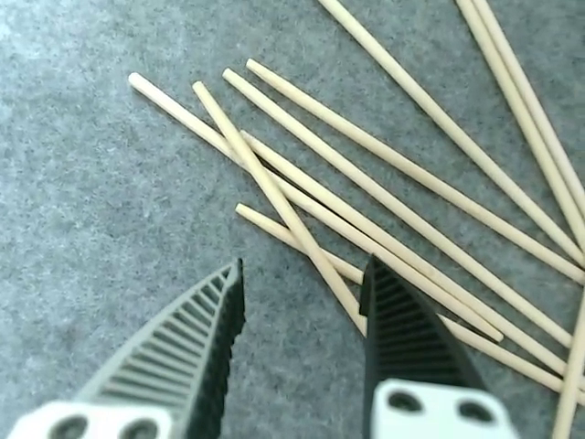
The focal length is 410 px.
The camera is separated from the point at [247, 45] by 178 millimeters.
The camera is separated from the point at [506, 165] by 188 millimeters.
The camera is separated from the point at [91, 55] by 169 millimeters.
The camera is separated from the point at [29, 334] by 156 millimeters.
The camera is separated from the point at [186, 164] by 169 millimeters.
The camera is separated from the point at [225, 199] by 170 millimeters.
